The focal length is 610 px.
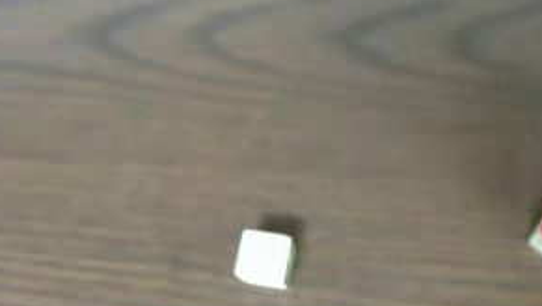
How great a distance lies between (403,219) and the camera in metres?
0.421

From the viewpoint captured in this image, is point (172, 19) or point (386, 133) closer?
point (386, 133)

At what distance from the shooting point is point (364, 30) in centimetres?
48.4

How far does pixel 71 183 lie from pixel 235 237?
133mm

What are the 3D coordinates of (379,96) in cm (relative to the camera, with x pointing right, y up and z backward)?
(8.4, 4.4, -46.0)

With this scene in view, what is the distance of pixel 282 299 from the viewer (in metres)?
0.414

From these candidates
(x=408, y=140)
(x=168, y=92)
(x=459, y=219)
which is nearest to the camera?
(x=459, y=219)

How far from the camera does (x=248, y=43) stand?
495 millimetres

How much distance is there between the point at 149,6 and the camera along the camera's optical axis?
1.719 feet

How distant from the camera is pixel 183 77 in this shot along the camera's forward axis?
493mm

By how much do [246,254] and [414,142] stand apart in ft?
0.487

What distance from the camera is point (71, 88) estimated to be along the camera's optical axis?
50.4 centimetres

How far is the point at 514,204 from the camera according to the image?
1.353ft

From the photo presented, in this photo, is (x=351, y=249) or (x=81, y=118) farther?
(x=81, y=118)

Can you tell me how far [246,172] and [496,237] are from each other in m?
0.186

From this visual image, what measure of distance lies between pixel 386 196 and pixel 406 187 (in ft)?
0.054

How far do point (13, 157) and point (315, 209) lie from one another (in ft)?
0.771

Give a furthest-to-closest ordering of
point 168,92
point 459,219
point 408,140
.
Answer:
point 168,92, point 408,140, point 459,219

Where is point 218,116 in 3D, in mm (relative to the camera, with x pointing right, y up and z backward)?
(-38, 28, -474)

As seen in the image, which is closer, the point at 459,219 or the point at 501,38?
the point at 459,219

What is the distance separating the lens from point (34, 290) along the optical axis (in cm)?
44.4

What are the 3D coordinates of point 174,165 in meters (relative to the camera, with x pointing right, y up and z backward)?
(-0.070, -0.009, -0.464)

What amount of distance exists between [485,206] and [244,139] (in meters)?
0.184
